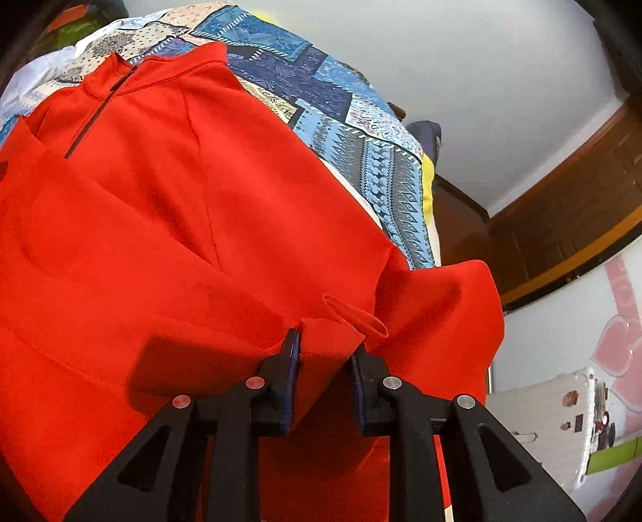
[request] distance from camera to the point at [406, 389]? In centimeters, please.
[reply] The camera is 7.2 cm from the point at [406, 389].
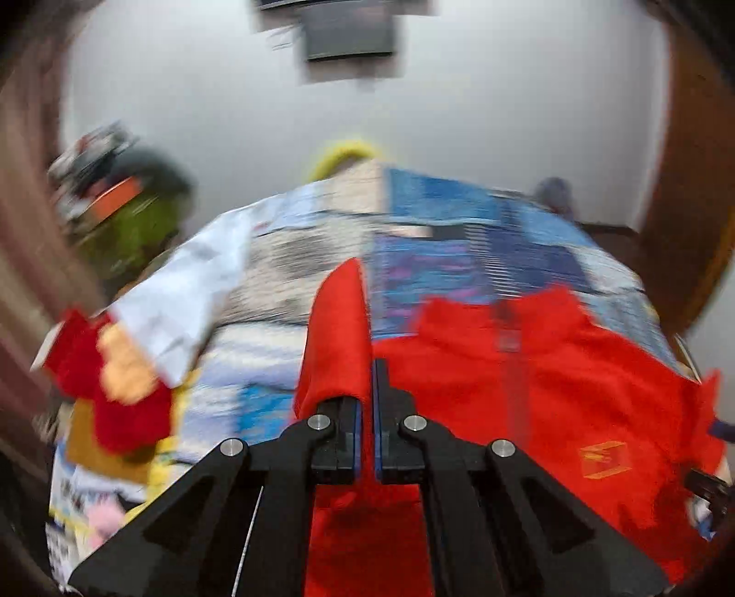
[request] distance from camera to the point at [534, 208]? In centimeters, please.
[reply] The camera is 59.1 cm from the point at [534, 208].
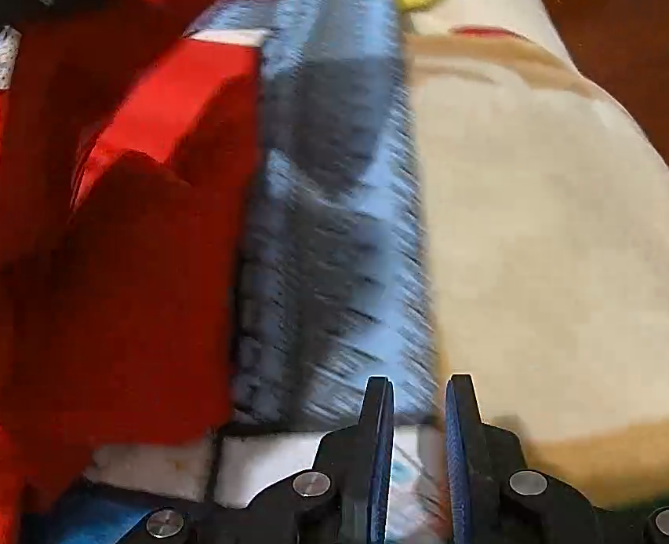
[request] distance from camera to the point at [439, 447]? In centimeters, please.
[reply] The camera is 14.8 cm from the point at [439, 447].
